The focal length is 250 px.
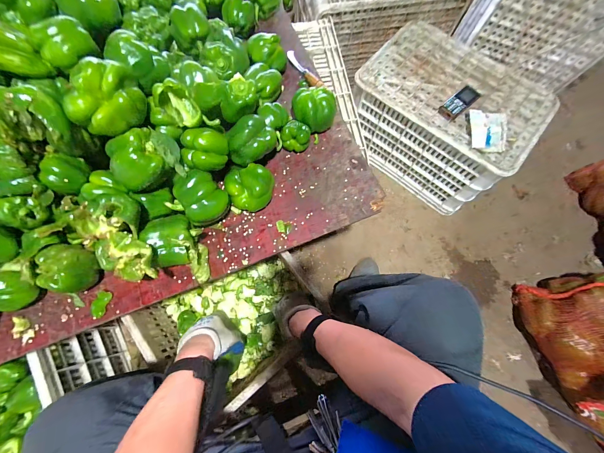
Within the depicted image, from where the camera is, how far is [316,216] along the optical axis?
526mm

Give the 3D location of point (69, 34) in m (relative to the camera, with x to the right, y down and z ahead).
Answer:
(-0.359, -0.297, 0.393)

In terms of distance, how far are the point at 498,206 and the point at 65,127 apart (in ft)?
3.871

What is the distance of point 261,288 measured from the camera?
2.133 ft

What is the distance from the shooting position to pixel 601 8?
648 millimetres

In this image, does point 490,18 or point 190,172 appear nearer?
point 190,172

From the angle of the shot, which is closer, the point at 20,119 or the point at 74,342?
the point at 20,119

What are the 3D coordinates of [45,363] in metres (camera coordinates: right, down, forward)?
(-0.511, 0.274, 0.508)

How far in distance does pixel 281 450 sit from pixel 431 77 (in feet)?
3.060

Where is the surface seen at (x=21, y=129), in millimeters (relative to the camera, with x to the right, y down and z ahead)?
(-435, -150, 394)

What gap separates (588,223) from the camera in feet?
2.959

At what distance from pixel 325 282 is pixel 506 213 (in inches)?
27.02

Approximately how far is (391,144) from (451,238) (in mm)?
387

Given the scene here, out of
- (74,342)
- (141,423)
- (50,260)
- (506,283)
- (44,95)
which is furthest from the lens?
(506,283)

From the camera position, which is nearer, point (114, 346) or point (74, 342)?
point (74, 342)

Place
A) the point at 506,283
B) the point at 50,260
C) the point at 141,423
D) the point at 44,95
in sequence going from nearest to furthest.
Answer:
the point at 141,423 < the point at 44,95 < the point at 50,260 < the point at 506,283

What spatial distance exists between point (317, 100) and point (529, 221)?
89.0 cm

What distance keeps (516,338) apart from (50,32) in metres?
1.260

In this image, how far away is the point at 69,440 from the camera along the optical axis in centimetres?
30.9

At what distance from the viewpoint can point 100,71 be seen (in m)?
0.367

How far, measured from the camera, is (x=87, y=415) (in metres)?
0.329

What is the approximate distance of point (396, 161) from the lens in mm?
879

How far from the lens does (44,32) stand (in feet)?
1.235
